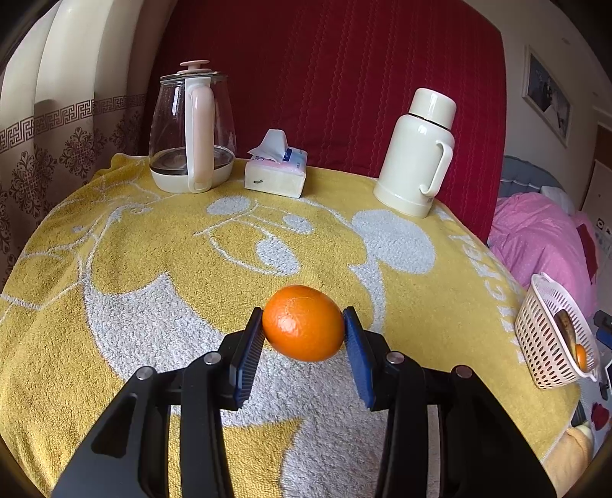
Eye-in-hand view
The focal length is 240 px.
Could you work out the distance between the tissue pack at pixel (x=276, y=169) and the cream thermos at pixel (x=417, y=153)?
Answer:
24.3 centimetres
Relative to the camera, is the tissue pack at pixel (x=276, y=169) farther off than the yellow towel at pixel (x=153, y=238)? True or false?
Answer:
True
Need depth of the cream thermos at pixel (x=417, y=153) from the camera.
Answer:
35.0 centimetres
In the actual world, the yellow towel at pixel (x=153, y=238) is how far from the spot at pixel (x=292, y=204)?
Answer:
20.0 centimetres
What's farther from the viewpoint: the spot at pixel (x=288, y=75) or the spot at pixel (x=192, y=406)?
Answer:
The spot at pixel (x=288, y=75)
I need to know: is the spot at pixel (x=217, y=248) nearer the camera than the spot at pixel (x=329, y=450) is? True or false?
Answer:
False
